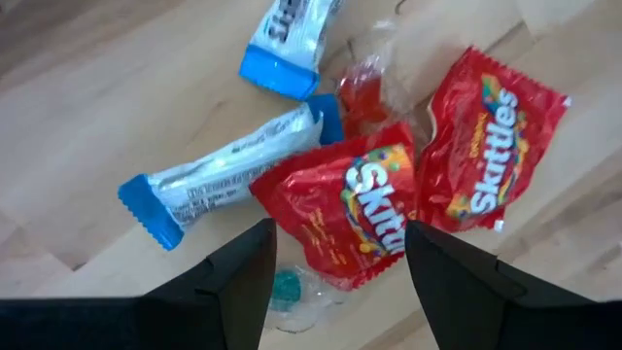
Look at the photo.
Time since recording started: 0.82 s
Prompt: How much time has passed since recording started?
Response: 0.82 s have passed since recording started.

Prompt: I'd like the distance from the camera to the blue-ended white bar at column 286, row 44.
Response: ~113 mm

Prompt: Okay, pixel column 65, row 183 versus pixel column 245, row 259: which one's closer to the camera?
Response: pixel column 245, row 259

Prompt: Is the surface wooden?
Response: Yes, the surface looks like light wood.

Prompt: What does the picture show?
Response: Two dark gripper fingers reach over a wooden surface scattered with red Skittles packets, white and blue wrapped candies, and a red and a teal candy in clear wrappers.

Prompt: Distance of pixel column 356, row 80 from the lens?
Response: ~131 mm

